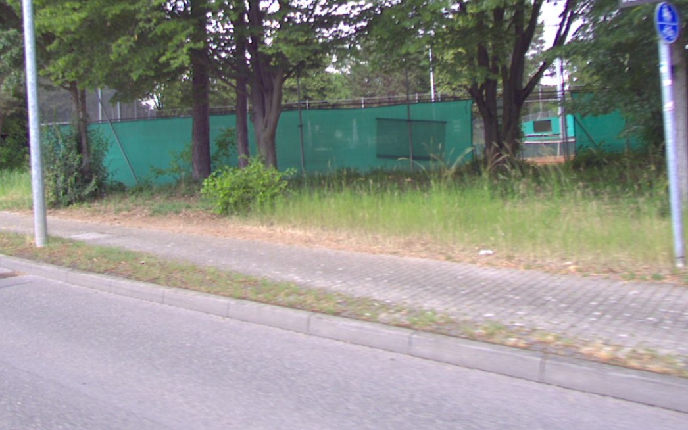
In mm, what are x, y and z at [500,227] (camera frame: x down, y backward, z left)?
(138, -8773, -2000)

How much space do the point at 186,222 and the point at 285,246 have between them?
3469 millimetres

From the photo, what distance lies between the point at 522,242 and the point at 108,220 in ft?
28.3

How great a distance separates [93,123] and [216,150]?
11.7 feet

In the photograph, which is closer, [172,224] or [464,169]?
[172,224]

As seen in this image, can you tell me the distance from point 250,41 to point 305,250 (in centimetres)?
614

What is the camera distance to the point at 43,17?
11804 millimetres

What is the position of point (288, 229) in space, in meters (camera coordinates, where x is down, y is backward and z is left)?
(0.21, -10.42, 0.89)

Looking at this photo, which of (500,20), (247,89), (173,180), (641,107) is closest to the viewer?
(641,107)

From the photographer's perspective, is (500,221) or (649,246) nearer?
(649,246)

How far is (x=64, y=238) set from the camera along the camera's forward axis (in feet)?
35.2

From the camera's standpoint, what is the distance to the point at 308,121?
18.2m

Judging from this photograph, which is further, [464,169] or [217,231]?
[464,169]

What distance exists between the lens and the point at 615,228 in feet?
28.7

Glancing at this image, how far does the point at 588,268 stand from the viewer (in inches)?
285

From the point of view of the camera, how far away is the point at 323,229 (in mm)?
10067

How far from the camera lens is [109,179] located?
631 inches

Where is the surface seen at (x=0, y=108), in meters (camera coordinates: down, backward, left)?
(-4.59, -27.96, 15.47)

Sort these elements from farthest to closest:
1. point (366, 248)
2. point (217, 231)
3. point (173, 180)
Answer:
point (173, 180)
point (217, 231)
point (366, 248)

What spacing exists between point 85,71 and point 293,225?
7.19m

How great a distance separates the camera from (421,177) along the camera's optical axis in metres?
15.9

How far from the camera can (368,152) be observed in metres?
18.4

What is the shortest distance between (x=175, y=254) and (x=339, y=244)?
228cm
